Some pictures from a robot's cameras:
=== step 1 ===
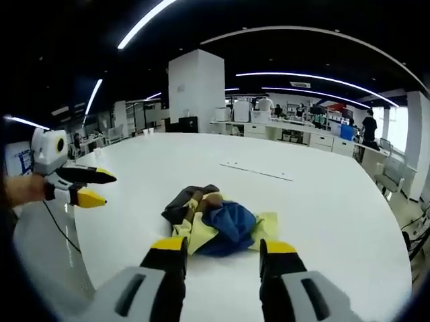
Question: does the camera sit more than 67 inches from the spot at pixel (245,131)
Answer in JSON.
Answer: {"result": true}

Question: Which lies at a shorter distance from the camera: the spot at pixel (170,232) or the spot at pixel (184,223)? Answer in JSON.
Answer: {"result": "spot at pixel (184,223)"}

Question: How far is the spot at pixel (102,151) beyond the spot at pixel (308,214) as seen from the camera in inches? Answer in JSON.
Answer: {"result_in": 30.0}

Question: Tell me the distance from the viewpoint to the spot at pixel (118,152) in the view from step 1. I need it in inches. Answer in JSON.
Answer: {"result_in": 36.4}

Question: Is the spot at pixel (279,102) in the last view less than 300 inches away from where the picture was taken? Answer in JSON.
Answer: {"result": true}

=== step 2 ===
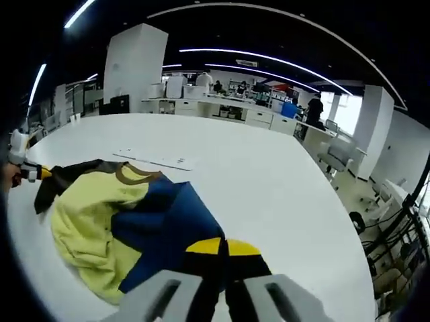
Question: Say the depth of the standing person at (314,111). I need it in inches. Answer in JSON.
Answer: {"result_in": 119.6}

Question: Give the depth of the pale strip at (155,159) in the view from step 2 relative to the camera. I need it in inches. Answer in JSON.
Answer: {"result_in": 14.5}

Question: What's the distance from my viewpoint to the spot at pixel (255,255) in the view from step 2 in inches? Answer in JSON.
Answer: {"result_in": 3.3}

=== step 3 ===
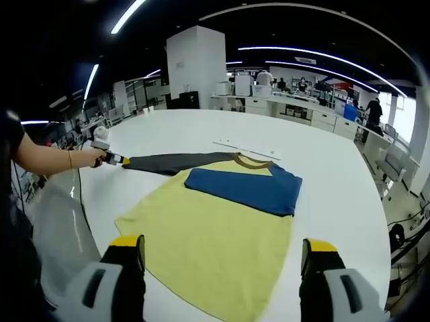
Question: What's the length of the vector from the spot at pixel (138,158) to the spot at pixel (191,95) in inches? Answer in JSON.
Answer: {"result_in": 93.0}

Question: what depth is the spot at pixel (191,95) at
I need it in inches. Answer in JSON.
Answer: {"result_in": 94.2}

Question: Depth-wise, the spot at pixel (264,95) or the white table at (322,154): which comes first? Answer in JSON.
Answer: {"result": "white table at (322,154)"}

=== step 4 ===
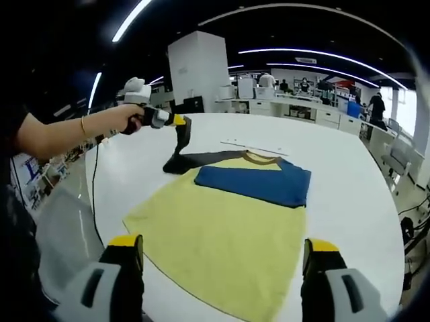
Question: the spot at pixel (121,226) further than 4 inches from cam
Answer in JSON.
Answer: {"result": true}

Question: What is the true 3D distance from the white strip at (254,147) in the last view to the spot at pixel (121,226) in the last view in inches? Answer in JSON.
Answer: {"result_in": 20.3}

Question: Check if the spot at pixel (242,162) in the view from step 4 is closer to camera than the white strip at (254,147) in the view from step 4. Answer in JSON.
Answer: {"result": true}

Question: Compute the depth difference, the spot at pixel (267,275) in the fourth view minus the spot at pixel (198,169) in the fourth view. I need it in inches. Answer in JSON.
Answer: {"result_in": -10.6}

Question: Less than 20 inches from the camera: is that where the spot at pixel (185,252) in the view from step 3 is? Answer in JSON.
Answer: {"result": true}

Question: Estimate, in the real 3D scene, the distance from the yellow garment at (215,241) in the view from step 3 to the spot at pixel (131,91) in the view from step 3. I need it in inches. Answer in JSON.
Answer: {"result_in": 261.6}

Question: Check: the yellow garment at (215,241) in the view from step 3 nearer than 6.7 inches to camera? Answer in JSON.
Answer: {"result": false}

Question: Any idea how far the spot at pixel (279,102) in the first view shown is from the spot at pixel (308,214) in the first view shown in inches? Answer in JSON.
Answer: {"result_in": 244.5}

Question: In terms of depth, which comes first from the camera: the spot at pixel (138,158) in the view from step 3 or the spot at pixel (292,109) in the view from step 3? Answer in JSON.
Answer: {"result": "spot at pixel (138,158) in the view from step 3"}

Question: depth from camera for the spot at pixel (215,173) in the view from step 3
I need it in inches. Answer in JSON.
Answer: {"result_in": 16.3}

